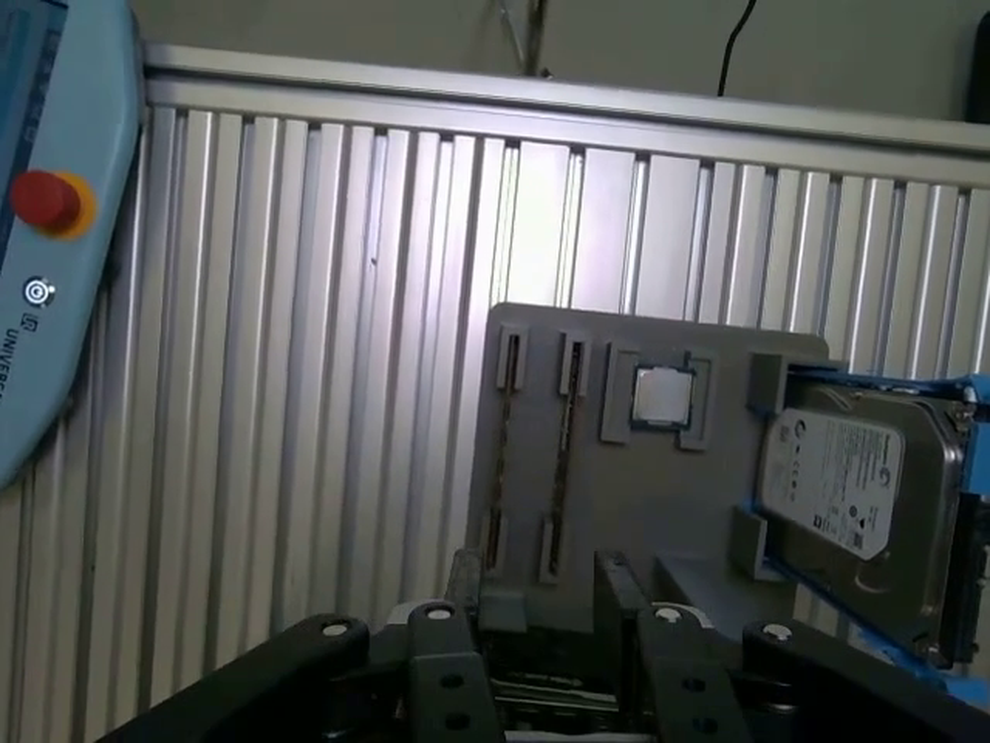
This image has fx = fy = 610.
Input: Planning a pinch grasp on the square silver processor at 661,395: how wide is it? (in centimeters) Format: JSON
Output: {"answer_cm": 3.3}
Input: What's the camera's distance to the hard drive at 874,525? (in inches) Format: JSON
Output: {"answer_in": 10.2}
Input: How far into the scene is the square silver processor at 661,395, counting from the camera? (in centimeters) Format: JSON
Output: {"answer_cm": 35.3}
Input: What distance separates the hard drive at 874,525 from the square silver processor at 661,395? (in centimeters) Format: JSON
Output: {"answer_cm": 12.7}
